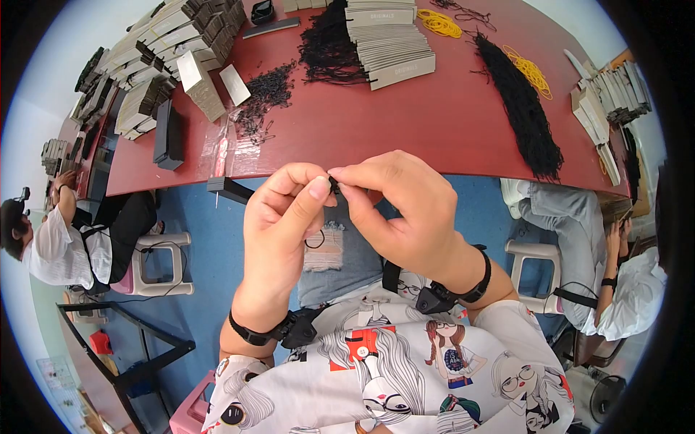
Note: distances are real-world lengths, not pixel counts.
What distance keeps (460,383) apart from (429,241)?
0.161 metres

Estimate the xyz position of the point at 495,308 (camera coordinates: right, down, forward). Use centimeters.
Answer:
(21.7, 12.4, 22.0)

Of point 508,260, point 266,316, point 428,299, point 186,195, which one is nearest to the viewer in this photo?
point 266,316

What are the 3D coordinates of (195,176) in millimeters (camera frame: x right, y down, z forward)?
(-224, -64, 308)

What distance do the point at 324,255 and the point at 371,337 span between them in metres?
0.237

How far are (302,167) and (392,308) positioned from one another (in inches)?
9.69

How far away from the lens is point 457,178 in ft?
3.505

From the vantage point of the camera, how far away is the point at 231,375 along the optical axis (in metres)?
0.216

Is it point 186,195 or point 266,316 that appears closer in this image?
point 266,316

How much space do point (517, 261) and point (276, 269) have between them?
4.133 feet

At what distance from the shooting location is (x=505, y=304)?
0.700 ft

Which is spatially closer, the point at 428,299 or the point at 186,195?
the point at 428,299

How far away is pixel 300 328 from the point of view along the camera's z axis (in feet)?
0.797

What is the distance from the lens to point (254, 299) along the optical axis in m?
0.178

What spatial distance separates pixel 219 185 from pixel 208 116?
0.433 ft

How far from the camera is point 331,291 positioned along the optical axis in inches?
16.63

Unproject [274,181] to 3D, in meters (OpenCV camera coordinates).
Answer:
(-0.046, -0.027, 0.169)

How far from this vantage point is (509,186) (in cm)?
82.6

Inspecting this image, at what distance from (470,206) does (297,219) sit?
1188 mm

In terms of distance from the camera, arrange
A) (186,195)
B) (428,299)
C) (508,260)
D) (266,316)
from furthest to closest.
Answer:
(186,195) > (508,260) > (428,299) > (266,316)

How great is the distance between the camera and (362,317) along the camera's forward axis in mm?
299

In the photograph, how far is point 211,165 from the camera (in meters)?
0.306
